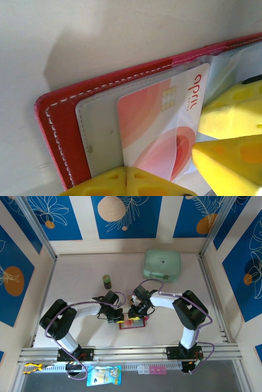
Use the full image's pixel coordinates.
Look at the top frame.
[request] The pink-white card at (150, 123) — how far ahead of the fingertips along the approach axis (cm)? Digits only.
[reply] 0.6
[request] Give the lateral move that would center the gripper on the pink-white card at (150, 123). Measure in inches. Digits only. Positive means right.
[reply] 0.5
